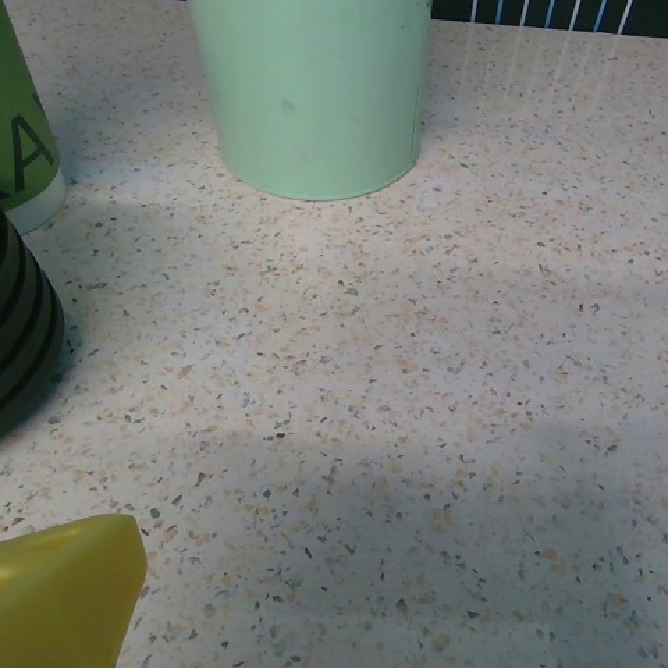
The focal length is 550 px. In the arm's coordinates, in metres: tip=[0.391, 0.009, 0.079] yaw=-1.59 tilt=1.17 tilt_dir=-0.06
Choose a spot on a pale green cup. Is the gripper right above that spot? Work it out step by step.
Pale green cup: at (315, 80)
Going straight down, the gripper lands at: (390, 635)
Gap right in the image ~ -0.036 m
Gap up in the image ~ 0.183 m
Image right, in the arm's axes = (cos(yaw), sin(yaw)) = (cos(-1.59), sin(-1.59)) = (-0.019, -1.000)
Image up, in the arm's axes = (-sin(yaw), cos(yaw)) = (1.000, -0.019)
Move = gap right * image right + gap up * image up = -0.036 * (-0.019, -1.000) + 0.183 * (1.000, -0.019) = (0.184, 0.033) m
Goal = tip + move = (0.391, 0.009) + (0.184, 0.033) = (0.575, 0.042) m
Length of the move = sqrt(0.184**2 + 0.033**2) = 0.187 m
Lined up (within 0.02 m)? 0.187 >= 0.02, so no
